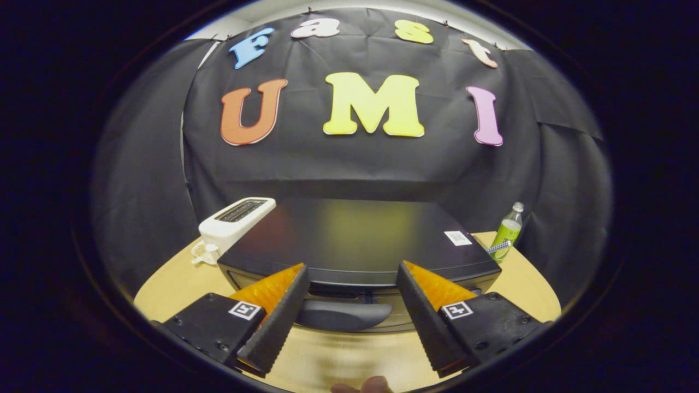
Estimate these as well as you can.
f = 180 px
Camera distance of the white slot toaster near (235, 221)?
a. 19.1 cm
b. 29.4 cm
b.
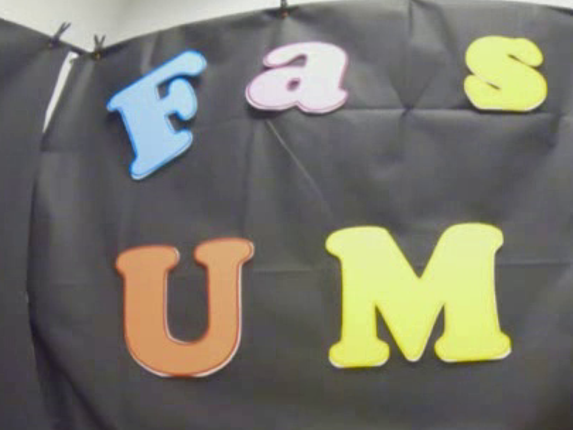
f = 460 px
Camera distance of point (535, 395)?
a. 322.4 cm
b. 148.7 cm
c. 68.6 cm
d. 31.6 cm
c.
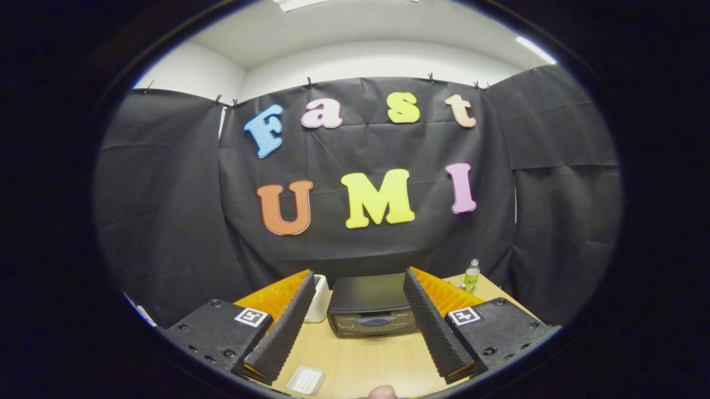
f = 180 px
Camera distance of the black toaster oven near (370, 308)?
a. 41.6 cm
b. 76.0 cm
a.
